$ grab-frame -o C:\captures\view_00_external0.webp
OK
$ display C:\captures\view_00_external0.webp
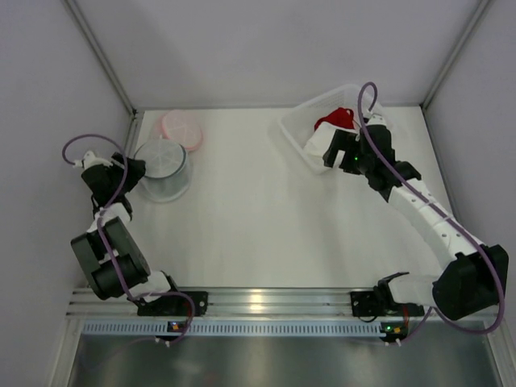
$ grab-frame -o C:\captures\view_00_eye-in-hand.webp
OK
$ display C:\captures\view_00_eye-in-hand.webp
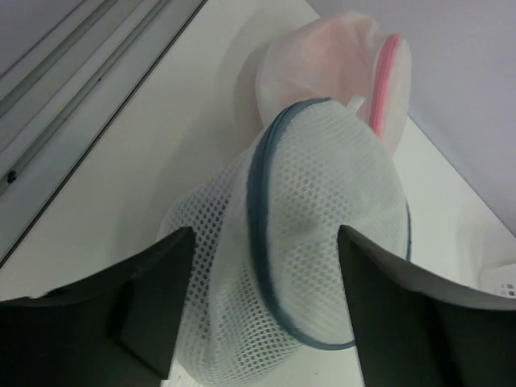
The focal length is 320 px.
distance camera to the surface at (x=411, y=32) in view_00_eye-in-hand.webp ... 417 millimeters
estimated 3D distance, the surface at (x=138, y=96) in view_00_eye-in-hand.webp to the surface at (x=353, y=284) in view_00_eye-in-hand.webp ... 220 millimeters
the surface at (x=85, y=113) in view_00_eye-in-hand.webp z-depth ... 229 millimeters
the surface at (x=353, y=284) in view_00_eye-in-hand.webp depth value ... 122 millimeters
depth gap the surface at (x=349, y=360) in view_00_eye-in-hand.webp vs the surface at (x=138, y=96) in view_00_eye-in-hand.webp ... 73 millimeters
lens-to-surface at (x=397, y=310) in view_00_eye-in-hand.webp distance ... 81 millimeters
